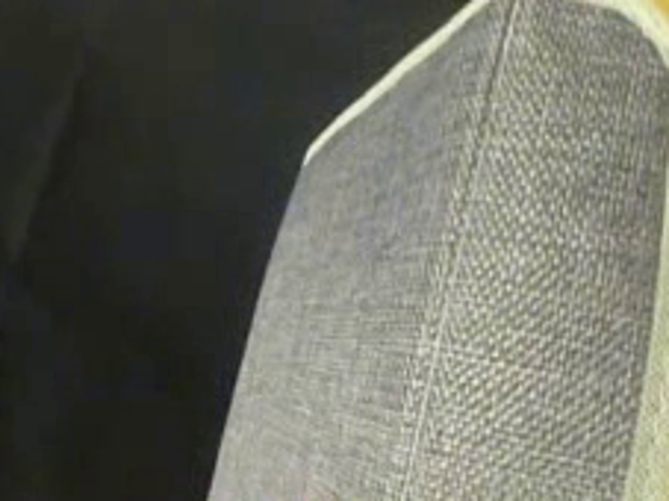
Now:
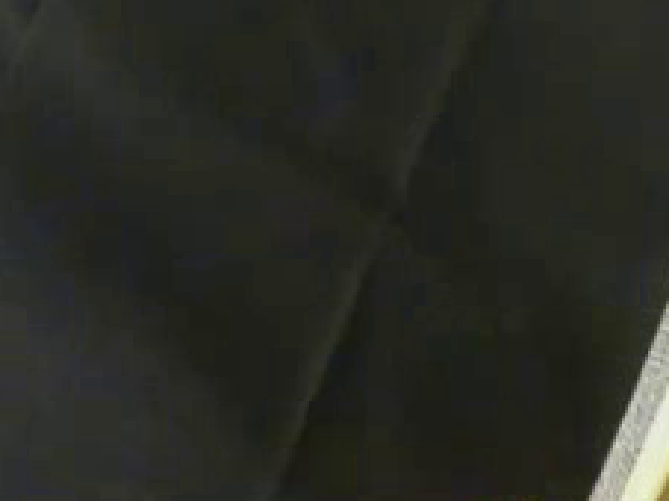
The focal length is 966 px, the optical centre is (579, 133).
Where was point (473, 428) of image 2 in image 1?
[110, 466]
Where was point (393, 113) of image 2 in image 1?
out of view
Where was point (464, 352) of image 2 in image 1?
[88, 394]
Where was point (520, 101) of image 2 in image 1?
[106, 157]
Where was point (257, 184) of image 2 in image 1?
out of view
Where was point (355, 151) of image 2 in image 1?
out of view
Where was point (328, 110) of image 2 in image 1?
out of view
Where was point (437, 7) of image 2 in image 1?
[26, 78]
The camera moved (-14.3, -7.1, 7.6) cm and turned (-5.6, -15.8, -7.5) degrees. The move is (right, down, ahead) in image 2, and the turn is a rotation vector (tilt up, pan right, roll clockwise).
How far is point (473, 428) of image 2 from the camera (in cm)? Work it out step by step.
Match in image 1: (110, 466)
Lens distortion: too large to triangulate
Depth ≈ 78.9 cm
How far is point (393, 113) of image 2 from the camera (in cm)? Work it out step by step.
Match in image 1: out of view, so can't triangulate
Depth ≈ 80.5 cm
